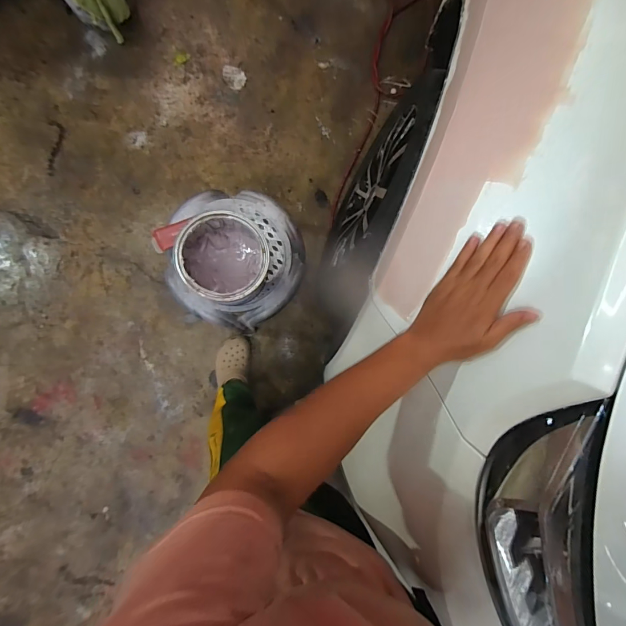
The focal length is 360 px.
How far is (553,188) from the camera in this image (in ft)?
1.238

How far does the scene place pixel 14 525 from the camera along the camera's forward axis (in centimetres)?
126.3

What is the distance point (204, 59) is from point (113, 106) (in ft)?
1.154

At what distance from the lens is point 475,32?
1.583 feet

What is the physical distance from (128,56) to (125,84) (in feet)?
0.305

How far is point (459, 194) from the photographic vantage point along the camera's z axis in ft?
1.492

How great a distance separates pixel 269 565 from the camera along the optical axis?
284 millimetres

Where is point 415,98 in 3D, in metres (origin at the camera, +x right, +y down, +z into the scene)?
(0.257, -0.530, 0.878)

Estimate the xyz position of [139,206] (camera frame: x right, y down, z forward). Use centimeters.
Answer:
(-58.5, -36.5, 127.4)

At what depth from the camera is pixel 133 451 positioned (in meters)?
1.298

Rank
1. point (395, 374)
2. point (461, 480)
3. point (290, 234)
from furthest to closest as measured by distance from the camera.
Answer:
point (290, 234)
point (461, 480)
point (395, 374)

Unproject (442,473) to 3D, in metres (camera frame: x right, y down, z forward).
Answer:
(0.177, 0.217, 0.488)

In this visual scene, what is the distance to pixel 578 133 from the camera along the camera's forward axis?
367 millimetres

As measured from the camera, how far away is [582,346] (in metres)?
0.353

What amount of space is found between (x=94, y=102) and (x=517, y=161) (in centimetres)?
137.3

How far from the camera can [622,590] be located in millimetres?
364

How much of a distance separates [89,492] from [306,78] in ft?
5.350

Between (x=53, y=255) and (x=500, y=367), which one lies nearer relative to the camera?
(x=500, y=367)

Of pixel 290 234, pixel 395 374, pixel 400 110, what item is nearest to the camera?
pixel 395 374

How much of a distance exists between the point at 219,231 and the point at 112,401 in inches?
32.12

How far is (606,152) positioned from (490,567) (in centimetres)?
52.6

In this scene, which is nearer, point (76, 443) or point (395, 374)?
point (395, 374)
